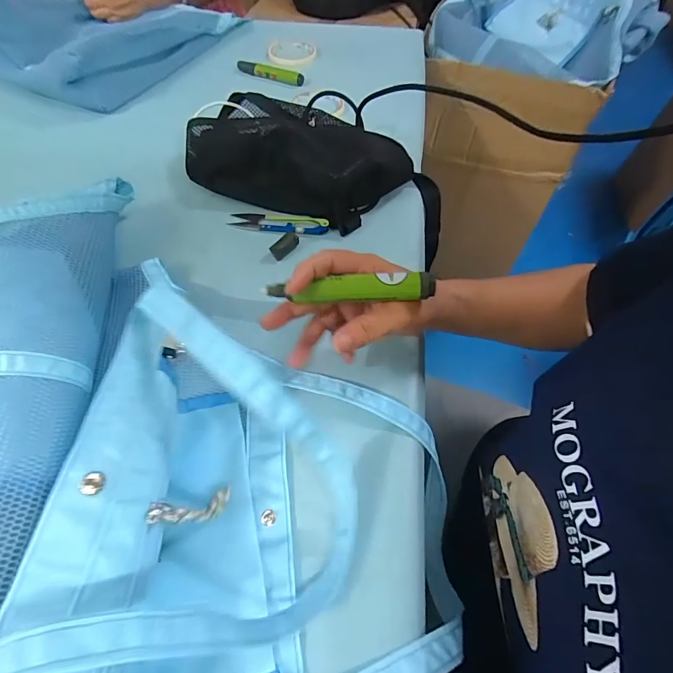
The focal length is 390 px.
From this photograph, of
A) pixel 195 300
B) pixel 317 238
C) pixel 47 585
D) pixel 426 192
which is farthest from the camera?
pixel 426 192

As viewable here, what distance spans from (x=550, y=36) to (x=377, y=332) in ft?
3.193

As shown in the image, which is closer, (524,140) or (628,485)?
(628,485)

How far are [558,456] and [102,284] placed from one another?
384 mm

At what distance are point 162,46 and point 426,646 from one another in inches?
34.20

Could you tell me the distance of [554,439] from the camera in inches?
9.98

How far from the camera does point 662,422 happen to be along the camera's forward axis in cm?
20.9

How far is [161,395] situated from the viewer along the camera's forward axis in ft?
0.884

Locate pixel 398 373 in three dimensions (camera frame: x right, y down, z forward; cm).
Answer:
(5.5, 3.1, 35.8)

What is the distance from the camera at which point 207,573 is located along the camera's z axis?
0.269 metres

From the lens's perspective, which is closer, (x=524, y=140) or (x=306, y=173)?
(x=306, y=173)

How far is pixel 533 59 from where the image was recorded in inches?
32.14

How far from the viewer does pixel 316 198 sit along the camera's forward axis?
1.430 feet

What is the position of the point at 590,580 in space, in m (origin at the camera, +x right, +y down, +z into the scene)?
(0.132, 0.126, 0.214)

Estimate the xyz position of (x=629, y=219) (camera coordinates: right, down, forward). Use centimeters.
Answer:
(102.6, -41.4, 135.7)

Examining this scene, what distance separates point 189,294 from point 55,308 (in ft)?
0.381

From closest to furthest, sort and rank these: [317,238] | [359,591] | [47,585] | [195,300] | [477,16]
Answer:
[47,585]
[359,591]
[195,300]
[317,238]
[477,16]

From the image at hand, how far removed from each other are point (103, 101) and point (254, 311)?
0.447m

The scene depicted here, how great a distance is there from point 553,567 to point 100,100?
748 millimetres

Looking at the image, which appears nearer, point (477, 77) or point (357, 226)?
point (357, 226)

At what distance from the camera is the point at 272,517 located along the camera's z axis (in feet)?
0.963

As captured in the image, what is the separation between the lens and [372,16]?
0.844 meters

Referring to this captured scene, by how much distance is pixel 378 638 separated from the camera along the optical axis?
0.845 ft
